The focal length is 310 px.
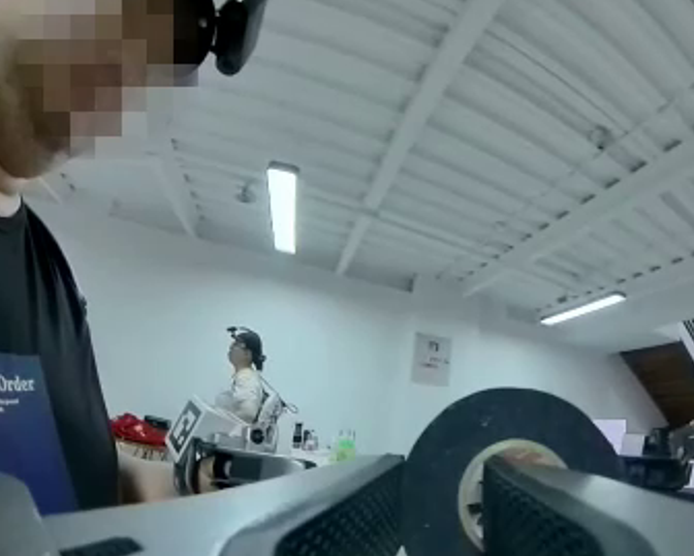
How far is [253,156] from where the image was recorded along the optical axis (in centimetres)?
250.0

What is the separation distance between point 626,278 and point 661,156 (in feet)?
6.49

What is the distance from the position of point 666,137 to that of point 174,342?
14.683 ft

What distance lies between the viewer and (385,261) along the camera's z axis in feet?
12.18

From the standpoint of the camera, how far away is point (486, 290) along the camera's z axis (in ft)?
12.48

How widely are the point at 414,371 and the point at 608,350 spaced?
11.340 ft

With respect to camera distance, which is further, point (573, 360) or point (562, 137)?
point (573, 360)

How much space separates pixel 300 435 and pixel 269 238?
7.088ft

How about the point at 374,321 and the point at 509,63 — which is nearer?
the point at 509,63

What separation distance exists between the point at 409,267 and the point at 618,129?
2.67m

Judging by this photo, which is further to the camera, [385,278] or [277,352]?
[385,278]

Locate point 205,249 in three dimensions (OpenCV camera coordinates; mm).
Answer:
(-1620, -341, 3653)

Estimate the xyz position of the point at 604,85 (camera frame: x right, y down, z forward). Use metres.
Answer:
(1.237, -1.068, 1.146)

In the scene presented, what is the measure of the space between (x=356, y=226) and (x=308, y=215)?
1.932 feet

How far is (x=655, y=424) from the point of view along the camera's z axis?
3531 millimetres

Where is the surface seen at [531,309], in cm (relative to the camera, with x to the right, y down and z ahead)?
(264.6, 41.6, 396.5)

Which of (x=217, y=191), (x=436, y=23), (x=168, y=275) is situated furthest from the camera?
(x=168, y=275)

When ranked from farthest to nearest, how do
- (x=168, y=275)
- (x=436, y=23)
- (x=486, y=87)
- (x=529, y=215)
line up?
(x=168, y=275) > (x=529, y=215) > (x=486, y=87) > (x=436, y=23)

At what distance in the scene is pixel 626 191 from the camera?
1.54 meters

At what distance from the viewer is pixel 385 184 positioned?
2164 mm

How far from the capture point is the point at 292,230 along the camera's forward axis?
8.392ft

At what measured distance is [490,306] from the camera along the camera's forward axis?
3860 mm

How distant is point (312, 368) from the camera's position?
3325 mm
